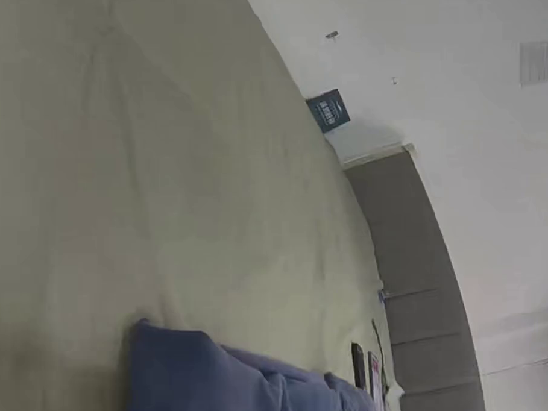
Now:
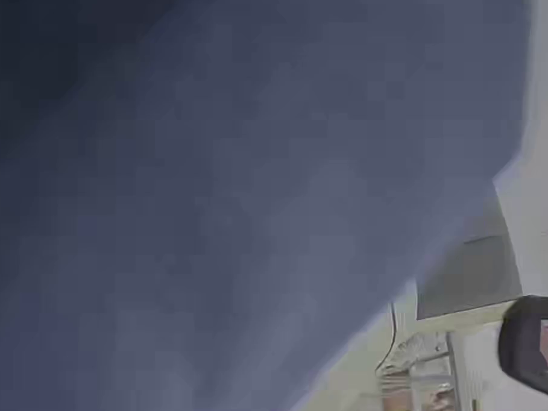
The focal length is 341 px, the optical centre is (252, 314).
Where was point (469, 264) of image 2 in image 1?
[445, 406]
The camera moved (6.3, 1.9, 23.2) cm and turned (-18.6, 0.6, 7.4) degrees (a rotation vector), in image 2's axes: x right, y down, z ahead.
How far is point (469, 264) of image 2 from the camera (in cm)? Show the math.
Same point in image 1: (445, 406)
Lens distortion: too large to triangulate
Estimated depth ≈ 72.1 cm
